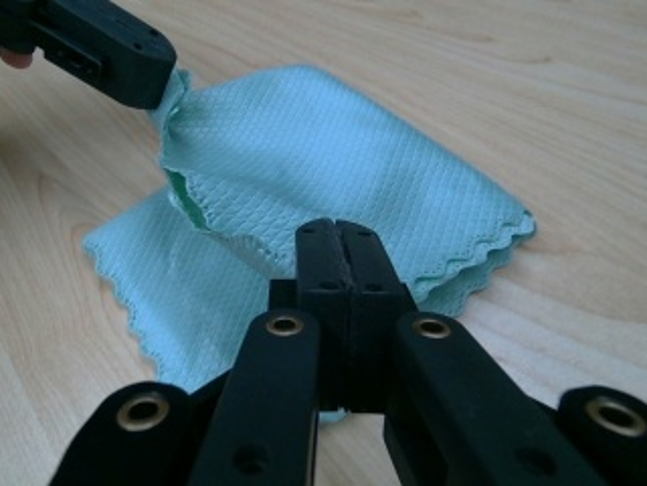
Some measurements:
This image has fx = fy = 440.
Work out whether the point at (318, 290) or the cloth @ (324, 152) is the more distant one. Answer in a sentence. It's the cloth @ (324, 152).
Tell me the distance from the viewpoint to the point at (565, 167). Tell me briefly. Somewhere near 7.3 inches.
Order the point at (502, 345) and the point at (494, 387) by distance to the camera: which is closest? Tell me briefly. the point at (494, 387)
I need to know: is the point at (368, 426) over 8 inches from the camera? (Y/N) N.
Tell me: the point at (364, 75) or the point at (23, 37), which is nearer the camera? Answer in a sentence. It's the point at (23, 37).
